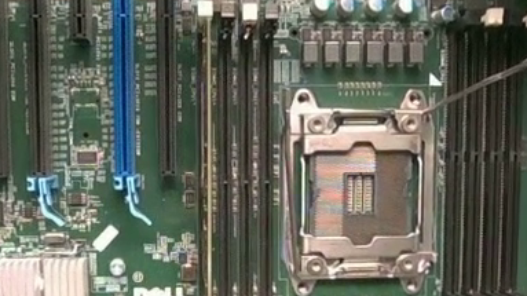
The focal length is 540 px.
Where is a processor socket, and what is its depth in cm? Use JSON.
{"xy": [358, 165], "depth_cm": 27.0}
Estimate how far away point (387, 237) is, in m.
0.271
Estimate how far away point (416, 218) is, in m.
0.273
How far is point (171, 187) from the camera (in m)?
0.271
